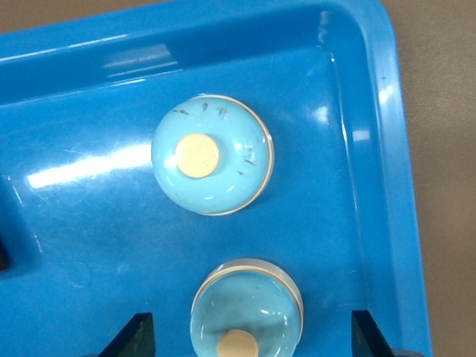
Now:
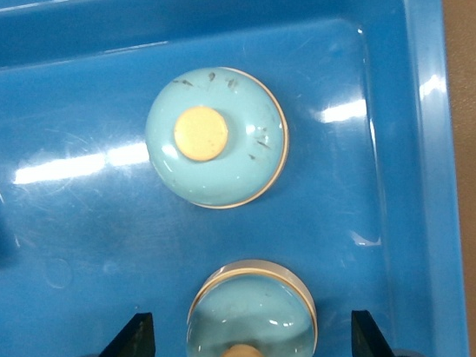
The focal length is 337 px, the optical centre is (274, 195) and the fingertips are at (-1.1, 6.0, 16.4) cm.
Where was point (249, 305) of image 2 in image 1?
[243, 297]
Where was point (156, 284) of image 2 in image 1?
[163, 281]
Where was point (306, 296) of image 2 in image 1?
[292, 288]
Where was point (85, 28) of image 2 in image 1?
[97, 64]
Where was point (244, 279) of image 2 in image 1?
[238, 275]
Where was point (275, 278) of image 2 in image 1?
[265, 273]
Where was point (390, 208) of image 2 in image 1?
[361, 209]
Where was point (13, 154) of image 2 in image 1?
[37, 172]
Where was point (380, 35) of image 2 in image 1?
[347, 64]
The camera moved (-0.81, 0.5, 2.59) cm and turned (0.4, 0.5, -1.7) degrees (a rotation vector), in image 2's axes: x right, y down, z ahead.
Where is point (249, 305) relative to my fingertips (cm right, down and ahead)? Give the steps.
Same point in image 1: (243, 297)
Lens distortion: small
With the camera's turn undone = (243, 297) rotated by (-0.4, -0.5, 1.7) degrees = (237, 299)
Shift in x = 237 - 249 = -12 px
Pixels from centre = 237 - 274 = -37 px
Depth = (focal length * move right - pixels from centre * move ahead) / shift = (337 * (-0.81) - (-37) * 2.59) / (-12) = (-272.97 - (-95.83)) / (-12) = -177.14 / (-12) = 14.8 cm
Right of the camera = (x - centre x) * depth / focal length = (249 - 274) * 14.8 / 337 = -1.1 cm
Down from the camera = (y - centre y) * depth / focal length = (305 - 195) * 14.8 / 337 = 4.8 cm
Offset = (right, down, depth) - fingertips = (-1.1, 4.8, 14.8) - (-1.1, 6.0, 16.4) = (0.0, -1.2, -1.6) cm
Between the fingers? maybe
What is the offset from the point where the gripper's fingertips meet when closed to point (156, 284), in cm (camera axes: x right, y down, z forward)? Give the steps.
Same point in image 1: (163, 281)
Lens distortion: small
With the camera's turn undone = (163, 281) rotated by (-0.4, -0.5, 1.7) degrees = (157, 280)
Shift in y = 280 - 284 = -4 px, too small to triangulate
Depth ≈ 17.6 cm
Right of the camera = (x - centre x) * depth / focal length = (156 - 274) * 17.6 / 337 = -6.2 cm
Down from the camera = (y - centre y) * depth / focal length = (284 - 195) * 17.6 / 337 = 4.6 cm
Offset = (right, down, depth) - fingertips = (-6.2, 4.6, 17.6) - (-1.1, 6.0, 16.4) = (-5.1, -1.4, 1.2) cm
Between the fingers? no
